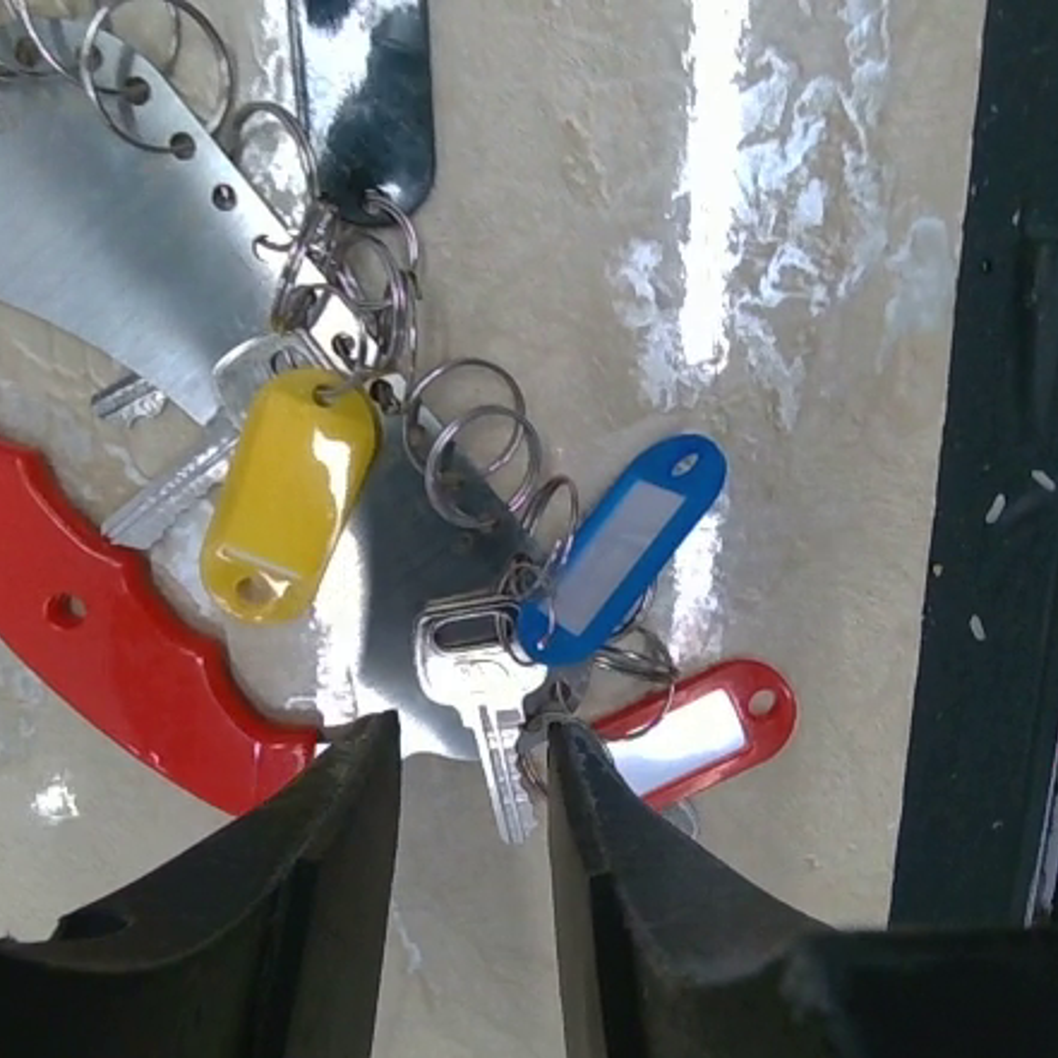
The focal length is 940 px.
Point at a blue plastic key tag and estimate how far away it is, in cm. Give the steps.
Position in the image: (660, 497)
Opposite edges: (537, 660), (704, 437)
Apparent span = sqrt((704 - 537)^2 + (660 - 437)^2) = 279 px
Actual span: about 4.9 cm
Distance from the camera = focal length * actual span / apparent span = 940 * 4.9 / 279 = 16.5 cm
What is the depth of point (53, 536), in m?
0.168
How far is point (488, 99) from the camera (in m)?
0.155
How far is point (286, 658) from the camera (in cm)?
18.2
